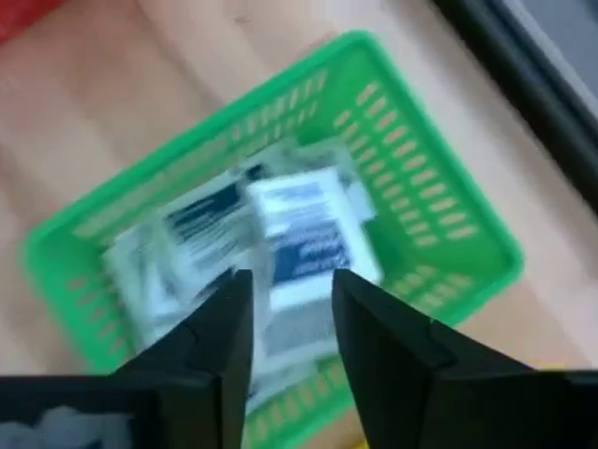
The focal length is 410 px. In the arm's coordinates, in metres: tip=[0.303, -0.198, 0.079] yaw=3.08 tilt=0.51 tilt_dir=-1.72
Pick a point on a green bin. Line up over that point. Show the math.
Green bin: pixel (452, 187)
Going straight down, the gripper lands at: (285, 290)
Gap right in the picture ~ 0.066 m
Gap up in the picture ~ 0.040 m
Picture right, in the arm's axes = (cos(yaw), sin(yaw)) = (cos(3.08), sin(3.08)) = (-0.998, 0.062)
Picture up, in the arm's axes = (-sin(yaw), cos(yaw)) = (-0.062, -0.998)
Move = gap right * picture right + gap up * picture up = 0.066 * (-0.998, 0.062) + 0.040 * (-0.062, -0.998) = (-0.068, -0.036) m
Goal = tip + move = (0.303, -0.198) + (-0.068, -0.036) = (0.235, -0.234) m
Length of the move = sqrt((-0.068)**2 + (-0.036)**2) = 0.077 m
Lined up to begin with (within 0.02 m)? 0.077 >= 0.02, so no
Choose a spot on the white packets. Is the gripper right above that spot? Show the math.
White packets: pixel (302, 225)
Going straight down, the gripper lands at: (285, 290)
Gap right in the picture ~ 0.007 m
Gap up in the picture ~ 0.026 m
Picture right, in the arm's axes = (cos(yaw), sin(yaw)) = (cos(3.08), sin(3.08)) = (-0.998, 0.062)
Picture up, in the arm's axes = (-sin(yaw), cos(yaw)) = (-0.062, -0.998)
Move = gap right * picture right + gap up * picture up = 0.007 * (-0.998, 0.062) + 0.026 * (-0.062, -0.998) = (-0.009, -0.026) m
Goal = tip + move = (0.303, -0.198) + (-0.009, -0.026) = (0.294, -0.224) m
Length of the move = sqrt((-0.009)**2 + (-0.026)**2) = 0.028 m
Lined up (within 0.02 m)? 0.028 >= 0.02, so no
